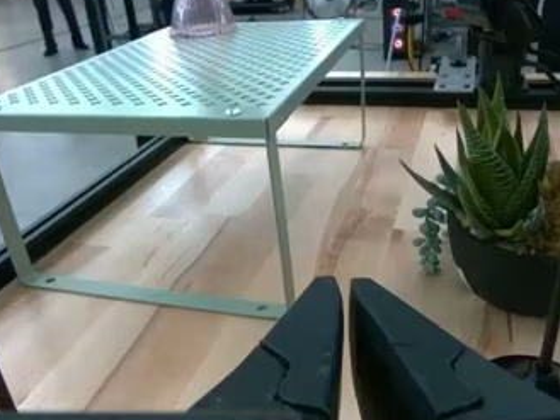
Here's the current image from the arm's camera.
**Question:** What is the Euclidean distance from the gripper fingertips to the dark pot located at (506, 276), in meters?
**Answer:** 0.259 m

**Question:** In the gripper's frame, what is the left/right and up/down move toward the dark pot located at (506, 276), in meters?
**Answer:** right 0.119 m, down 0.102 m

